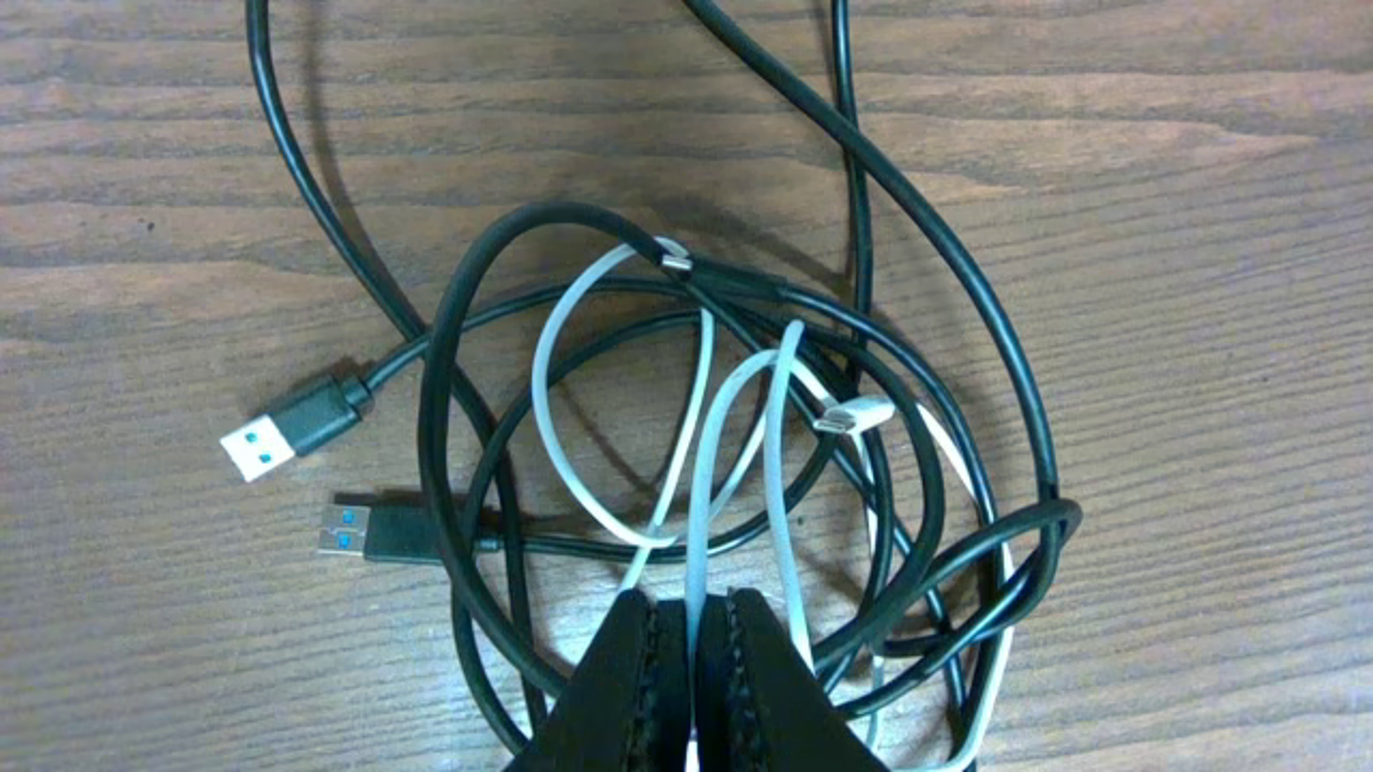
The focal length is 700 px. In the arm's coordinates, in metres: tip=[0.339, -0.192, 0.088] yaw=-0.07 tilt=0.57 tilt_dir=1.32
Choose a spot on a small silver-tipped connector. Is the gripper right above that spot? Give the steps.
Small silver-tipped connector: pixel (859, 414)
Going straight down, the gripper lands at: (647, 547)
Gap right in the image ≈ 0.051 m
Gap up in the image ≈ 0.035 m
Image right, in the arm's axes = (cos(yaw), sin(yaw)) = (cos(-0.07), sin(-0.07)) = (0.998, -0.070)
Image up, in the arm's axes = (-sin(yaw), cos(yaw)) = (0.070, 0.998)
Move = gap right · image right + gap up · image up = 0.051 · (0.998, -0.070) + 0.035 · (0.070, 0.998) = (0.053, 0.031) m
Target = tip + move = (0.339, -0.192) + (0.053, 0.031) = (0.392, -0.161) m
Distance to move = √(0.053² + 0.031²) = 0.061 m
Lined up (within 0.02 m)? 0.061 ≥ 0.02, so no
